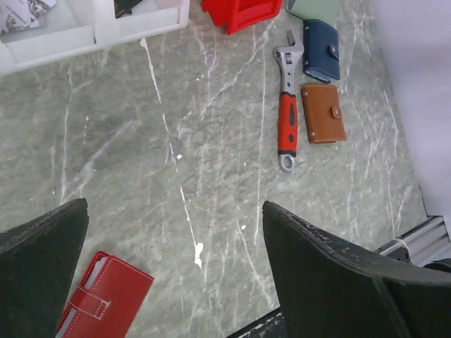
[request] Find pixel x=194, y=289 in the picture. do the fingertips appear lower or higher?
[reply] higher
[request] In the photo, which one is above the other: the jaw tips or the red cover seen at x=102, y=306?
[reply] the jaw tips
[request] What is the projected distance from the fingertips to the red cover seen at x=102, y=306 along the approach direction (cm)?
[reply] ~0.6 cm
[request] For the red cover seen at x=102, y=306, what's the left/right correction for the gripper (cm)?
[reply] left by 7.9 cm
